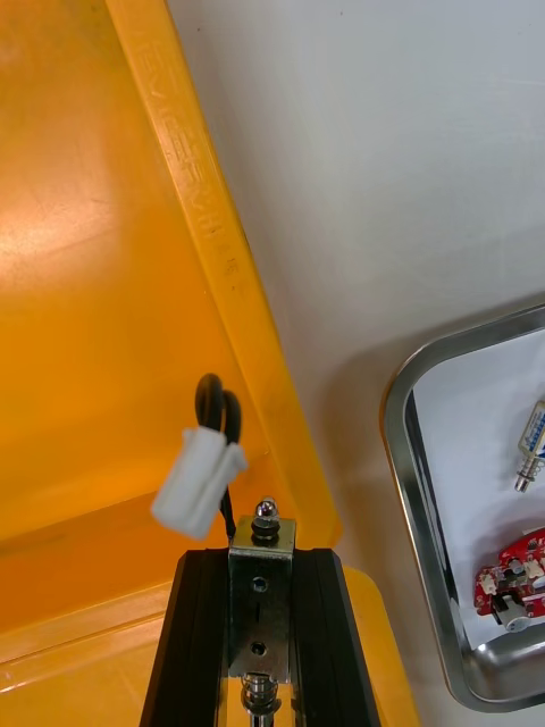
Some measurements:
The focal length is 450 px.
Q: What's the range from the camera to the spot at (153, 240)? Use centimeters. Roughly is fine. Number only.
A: 21
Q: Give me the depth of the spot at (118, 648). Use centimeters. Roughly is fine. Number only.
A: 19
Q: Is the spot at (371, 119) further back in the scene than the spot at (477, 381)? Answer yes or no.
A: no
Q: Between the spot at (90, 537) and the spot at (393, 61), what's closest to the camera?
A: spot at (393, 61)
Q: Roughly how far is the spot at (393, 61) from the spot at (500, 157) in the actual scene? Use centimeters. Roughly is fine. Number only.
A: 7
